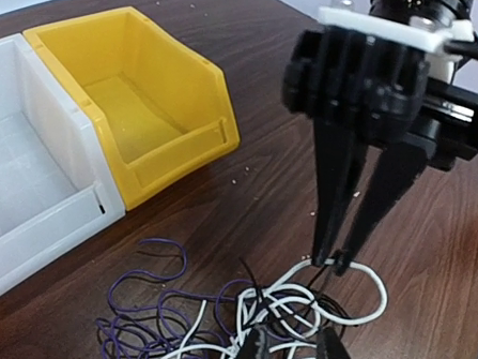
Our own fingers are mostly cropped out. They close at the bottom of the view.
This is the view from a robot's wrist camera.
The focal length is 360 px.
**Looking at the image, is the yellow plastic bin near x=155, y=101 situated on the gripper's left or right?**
left

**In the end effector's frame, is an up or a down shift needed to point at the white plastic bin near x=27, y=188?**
down

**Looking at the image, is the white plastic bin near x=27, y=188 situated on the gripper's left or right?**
left

